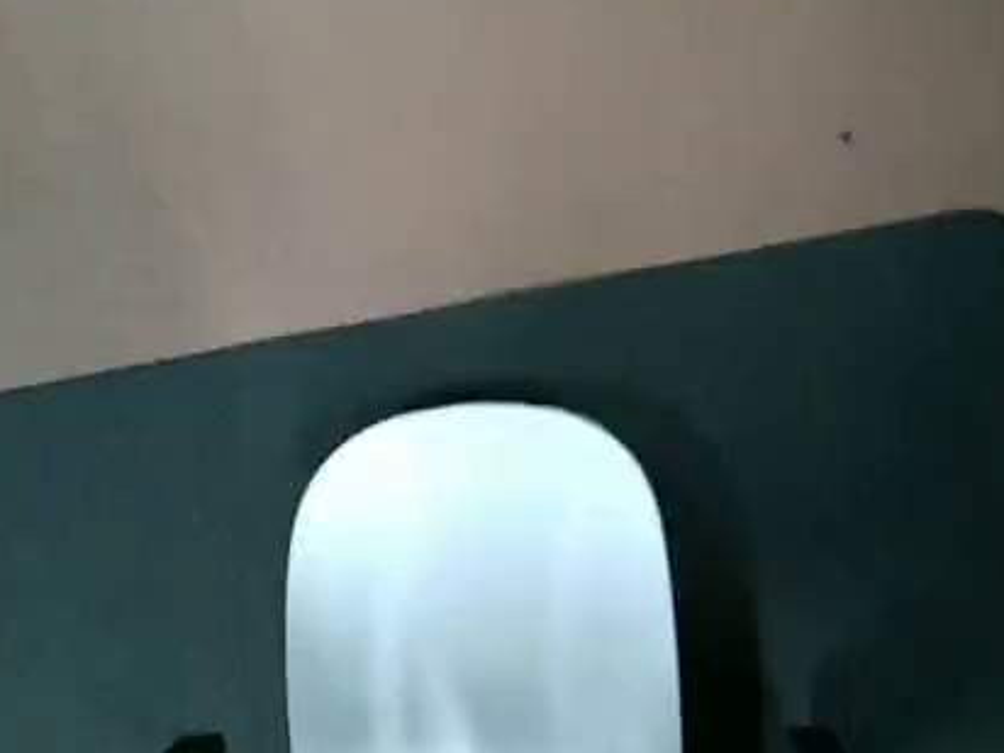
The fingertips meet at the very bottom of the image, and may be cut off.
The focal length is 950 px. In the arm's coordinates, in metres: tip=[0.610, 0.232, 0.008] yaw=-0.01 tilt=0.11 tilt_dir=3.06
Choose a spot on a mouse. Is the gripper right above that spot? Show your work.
Mouse: at (483, 695)
Going straight down, the gripper lands at: (514, 739)
Offset right in the picture ~ -0.002 m
Offset up in the picture ~ 0.012 m
Picture right, in the arm's axes = (cos(yaw), sin(yaw)) = (cos(-0.01), sin(-0.01)) = (1.000, -0.010)
Picture up, in the arm's axes = (-sin(yaw), cos(yaw)) = (0.010, 1.000)
Move = offset right * picture right + offset up * picture up = -0.002 * (1.000, -0.010) + 0.012 * (0.010, 1.000) = (-0.002, 0.012) m
Target = tip + move = (0.610, 0.232) + (-0.002, 0.012) = (0.608, 0.244) m
Length of the move = sqrt((-0.002)**2 + 0.012**2) = 0.012 m
Lined up (within 0.02 m)? 0.012 < 0.02, so yes
